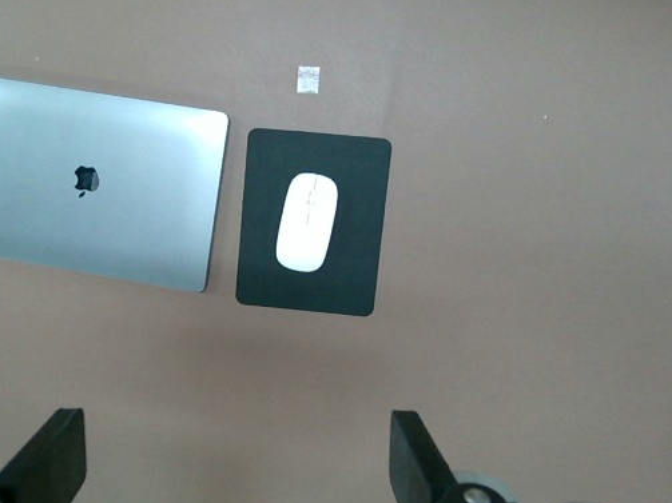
In real life, the one that is shorter in length out of the laptop near 90,182 and the white mouse near 313,194 is the white mouse.
To sit at the horizontal centre of the frame, the laptop near 90,182 should move right.
Considering only the image's vertical axis, the way the white mouse near 313,194 lies from the small white tag near 307,74 is down.
compared to the small white tag near 307,74, the laptop near 90,182 is more to the left in this shot.
The position of the white mouse near 313,194, relative to the laptop near 90,182 in the camera's left/right, up/down and forward/back directions, is 25.7 cm to the right, 1.4 cm down and 0.4 cm back.
